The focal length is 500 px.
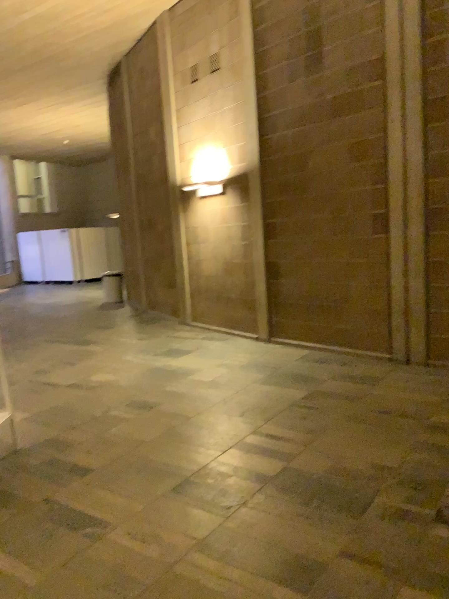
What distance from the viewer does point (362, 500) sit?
266cm

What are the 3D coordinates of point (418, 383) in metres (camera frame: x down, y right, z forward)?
(0.82, 1.75, 4.46)

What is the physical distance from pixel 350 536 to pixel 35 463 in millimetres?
2139

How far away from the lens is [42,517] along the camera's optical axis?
8.84 feet

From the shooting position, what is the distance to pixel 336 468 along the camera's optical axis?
304cm

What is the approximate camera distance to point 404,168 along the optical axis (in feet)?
16.0

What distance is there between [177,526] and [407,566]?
1.10m

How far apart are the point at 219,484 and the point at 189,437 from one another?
75cm

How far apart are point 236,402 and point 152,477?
138 centimetres

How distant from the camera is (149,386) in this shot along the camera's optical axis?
16.1 ft

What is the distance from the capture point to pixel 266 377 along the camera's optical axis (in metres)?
4.96

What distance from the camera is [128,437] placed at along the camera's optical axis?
3.70 meters

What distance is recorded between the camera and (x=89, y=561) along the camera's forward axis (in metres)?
2.30

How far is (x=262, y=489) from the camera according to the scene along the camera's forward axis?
2850 millimetres

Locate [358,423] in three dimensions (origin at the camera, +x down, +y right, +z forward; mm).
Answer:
(972, 1000, 3695)

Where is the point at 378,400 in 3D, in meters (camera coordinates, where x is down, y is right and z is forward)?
(0.89, 1.29, 4.13)

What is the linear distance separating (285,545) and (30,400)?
3202mm
